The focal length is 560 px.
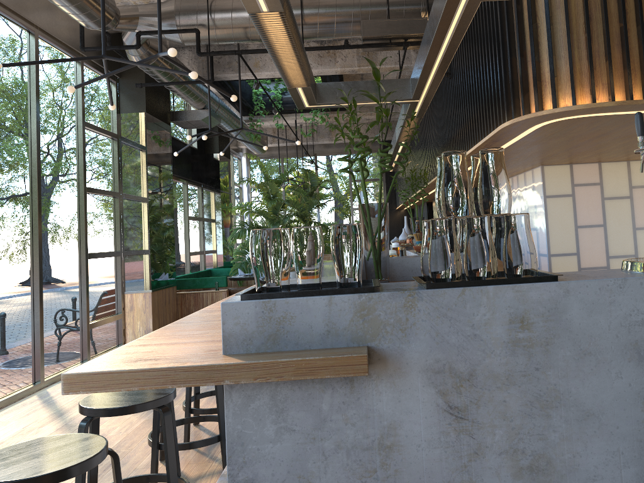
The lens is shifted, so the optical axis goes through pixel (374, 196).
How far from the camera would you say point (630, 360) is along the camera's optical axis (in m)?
1.64

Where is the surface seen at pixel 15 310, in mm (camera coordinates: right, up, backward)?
(-3488, -1101, -5415)

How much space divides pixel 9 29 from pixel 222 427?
4.68m

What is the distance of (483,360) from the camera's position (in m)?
1.63

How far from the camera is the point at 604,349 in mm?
1642

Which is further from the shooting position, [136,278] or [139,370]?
[136,278]

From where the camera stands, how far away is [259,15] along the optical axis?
7.66 feet

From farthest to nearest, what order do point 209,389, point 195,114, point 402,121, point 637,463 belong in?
point 195,114, point 209,389, point 402,121, point 637,463

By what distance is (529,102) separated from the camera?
3536 mm

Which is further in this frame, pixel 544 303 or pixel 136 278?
pixel 136 278

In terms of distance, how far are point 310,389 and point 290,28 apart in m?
1.60

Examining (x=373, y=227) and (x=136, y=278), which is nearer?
(x=373, y=227)

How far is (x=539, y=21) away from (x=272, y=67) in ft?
19.4

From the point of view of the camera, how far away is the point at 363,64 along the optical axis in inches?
344

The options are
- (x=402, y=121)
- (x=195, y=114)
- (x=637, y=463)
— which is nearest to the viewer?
(x=637, y=463)

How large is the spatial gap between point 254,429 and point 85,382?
0.48 metres

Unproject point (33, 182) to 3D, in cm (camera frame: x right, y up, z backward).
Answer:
(-355, 15, -580)

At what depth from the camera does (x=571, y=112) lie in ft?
11.0

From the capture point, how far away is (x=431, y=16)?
275 centimetres

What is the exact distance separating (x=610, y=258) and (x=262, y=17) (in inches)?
201

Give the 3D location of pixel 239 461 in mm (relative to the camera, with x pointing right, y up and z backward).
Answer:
(-387, -758, -1600)

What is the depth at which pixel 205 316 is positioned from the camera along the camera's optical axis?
98.1 inches

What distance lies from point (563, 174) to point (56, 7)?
19.7ft
